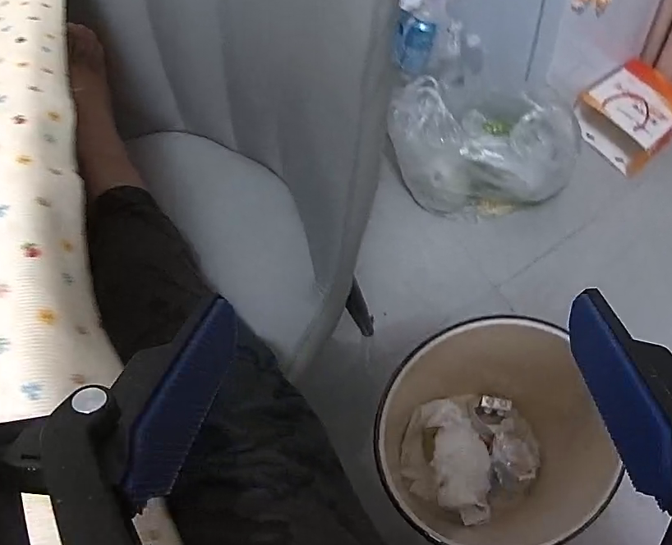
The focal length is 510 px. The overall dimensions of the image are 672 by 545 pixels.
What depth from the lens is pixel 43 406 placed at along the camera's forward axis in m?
0.157

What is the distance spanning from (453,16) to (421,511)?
1.005m

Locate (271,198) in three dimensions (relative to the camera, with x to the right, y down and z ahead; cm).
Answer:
(-7.1, -8.0, 55.1)

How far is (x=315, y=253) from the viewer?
19.27 inches

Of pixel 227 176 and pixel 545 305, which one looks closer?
pixel 227 176

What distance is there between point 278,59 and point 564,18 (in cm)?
63.8

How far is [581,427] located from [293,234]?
0.398m

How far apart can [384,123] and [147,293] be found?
0.235 meters

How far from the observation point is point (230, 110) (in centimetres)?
54.8

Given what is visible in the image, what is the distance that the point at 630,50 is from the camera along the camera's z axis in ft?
3.320

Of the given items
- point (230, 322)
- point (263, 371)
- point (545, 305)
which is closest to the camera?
point (230, 322)

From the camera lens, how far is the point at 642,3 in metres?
0.868

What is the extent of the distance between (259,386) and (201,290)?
11.3 cm

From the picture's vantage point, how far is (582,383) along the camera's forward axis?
19.42 inches

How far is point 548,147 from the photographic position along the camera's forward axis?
2.673 ft

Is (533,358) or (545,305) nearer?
(533,358)

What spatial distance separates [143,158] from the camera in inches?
23.17

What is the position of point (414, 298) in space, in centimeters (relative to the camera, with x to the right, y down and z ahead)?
(14.7, 5.0, 95.2)

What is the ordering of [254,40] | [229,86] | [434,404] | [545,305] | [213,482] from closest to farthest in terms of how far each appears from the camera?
1. [213,482]
2. [254,40]
3. [229,86]
4. [434,404]
5. [545,305]

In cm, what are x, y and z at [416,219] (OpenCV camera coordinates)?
(16.5, -10.8, 102.9)

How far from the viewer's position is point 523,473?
60.4 cm

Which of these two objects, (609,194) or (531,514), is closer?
(531,514)

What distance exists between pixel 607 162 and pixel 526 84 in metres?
0.296
